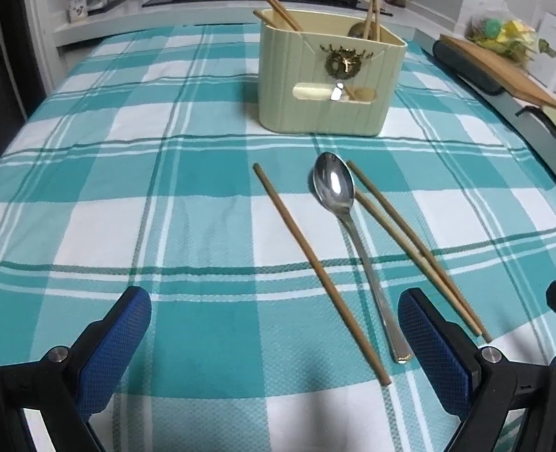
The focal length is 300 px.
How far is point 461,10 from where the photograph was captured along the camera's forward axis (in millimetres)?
677

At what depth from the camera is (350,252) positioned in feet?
0.795

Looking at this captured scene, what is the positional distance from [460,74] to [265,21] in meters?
0.524

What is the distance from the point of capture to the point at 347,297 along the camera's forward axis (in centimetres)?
21.6

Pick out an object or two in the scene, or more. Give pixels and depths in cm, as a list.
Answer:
- cream utensil box (330, 75): 28.5 cm
- metal spoon (334, 184): 26.9 cm
- single wooden chopstick (319, 267): 22.9 cm
- tablecloth (128, 193): 26.3 cm

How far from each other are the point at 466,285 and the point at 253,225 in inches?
7.77

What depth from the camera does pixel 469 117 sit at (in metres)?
0.432

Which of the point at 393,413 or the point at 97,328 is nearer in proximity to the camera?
the point at 97,328

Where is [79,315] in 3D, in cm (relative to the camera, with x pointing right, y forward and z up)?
(-14.7, 18.4, -6.9)

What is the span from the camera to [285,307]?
209 mm

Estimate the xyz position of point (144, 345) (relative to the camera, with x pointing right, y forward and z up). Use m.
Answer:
(-0.089, 0.180, -0.082)

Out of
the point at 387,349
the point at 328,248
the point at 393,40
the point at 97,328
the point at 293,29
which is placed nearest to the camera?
the point at 97,328

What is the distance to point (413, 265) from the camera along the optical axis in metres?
0.239

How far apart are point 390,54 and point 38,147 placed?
44.5cm

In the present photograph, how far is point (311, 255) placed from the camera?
0.774 ft

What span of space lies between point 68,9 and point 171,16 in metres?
0.359

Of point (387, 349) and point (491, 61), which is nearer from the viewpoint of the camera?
point (387, 349)

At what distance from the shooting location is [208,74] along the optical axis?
432 mm
